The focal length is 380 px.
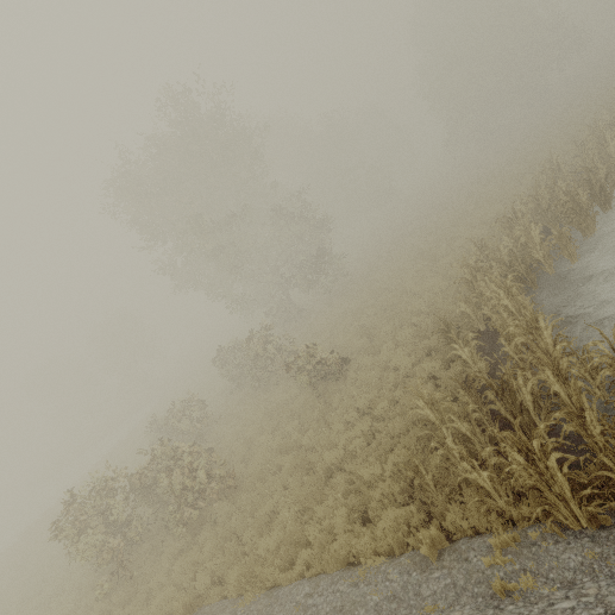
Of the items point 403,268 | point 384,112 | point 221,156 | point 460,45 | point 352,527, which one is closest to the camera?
point 352,527

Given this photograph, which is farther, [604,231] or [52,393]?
[52,393]

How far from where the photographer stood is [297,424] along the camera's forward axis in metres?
14.3

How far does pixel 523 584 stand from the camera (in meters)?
4.98

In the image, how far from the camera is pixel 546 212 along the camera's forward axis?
1429 centimetres

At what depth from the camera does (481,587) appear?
5.32m

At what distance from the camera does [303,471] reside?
1095cm

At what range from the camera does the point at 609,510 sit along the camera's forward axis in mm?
5197

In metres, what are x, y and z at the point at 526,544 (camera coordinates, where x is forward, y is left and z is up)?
(5.46, -3.08, -3.35)

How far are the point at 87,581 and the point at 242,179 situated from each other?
2261 cm

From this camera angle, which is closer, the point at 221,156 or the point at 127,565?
the point at 127,565

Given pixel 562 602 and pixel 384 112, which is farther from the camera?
pixel 384 112

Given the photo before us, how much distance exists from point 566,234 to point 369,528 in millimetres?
10086

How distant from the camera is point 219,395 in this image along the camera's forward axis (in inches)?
958

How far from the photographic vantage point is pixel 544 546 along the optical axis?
528 centimetres

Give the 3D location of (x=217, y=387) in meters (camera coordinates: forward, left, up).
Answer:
(26.06, 6.29, -5.53)

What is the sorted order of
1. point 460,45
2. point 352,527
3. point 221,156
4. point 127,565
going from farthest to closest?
point 460,45 > point 221,156 > point 127,565 > point 352,527

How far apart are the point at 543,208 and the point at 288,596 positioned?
14658mm

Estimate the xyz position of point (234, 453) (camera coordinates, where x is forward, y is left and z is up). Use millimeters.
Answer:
(14929, 2899, -5806)

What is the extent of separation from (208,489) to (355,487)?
5513 millimetres
